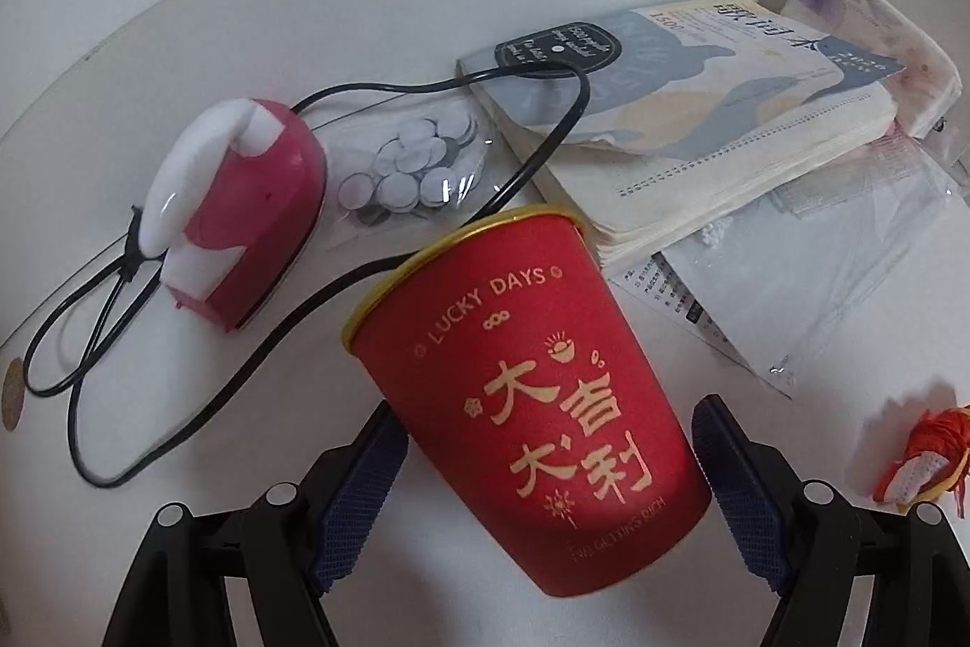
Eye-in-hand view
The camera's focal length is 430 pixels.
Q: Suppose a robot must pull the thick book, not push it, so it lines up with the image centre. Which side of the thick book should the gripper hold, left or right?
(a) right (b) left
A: (b) left
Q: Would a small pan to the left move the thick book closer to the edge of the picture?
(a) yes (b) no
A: (a) yes
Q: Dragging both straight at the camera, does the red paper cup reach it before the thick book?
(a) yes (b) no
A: (a) yes
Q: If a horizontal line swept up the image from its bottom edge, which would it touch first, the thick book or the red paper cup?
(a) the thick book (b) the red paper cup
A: (b) the red paper cup
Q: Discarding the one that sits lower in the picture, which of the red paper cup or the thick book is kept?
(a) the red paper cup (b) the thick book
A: (b) the thick book
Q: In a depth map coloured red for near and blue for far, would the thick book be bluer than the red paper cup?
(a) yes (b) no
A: (a) yes
